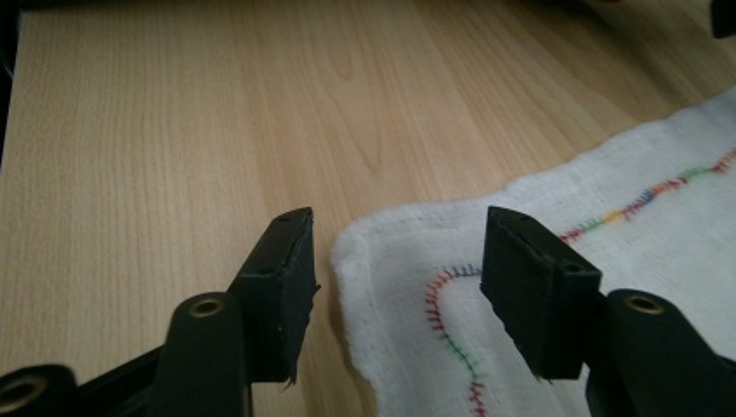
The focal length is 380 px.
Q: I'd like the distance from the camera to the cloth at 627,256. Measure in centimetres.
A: Roughly 14.0 centimetres.
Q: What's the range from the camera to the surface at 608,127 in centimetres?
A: Roughly 17.0 centimetres from the viewpoint.
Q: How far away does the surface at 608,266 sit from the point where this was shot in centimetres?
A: Roughly 13.7 centimetres.
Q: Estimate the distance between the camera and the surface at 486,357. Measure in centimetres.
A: Approximately 11.8 centimetres.
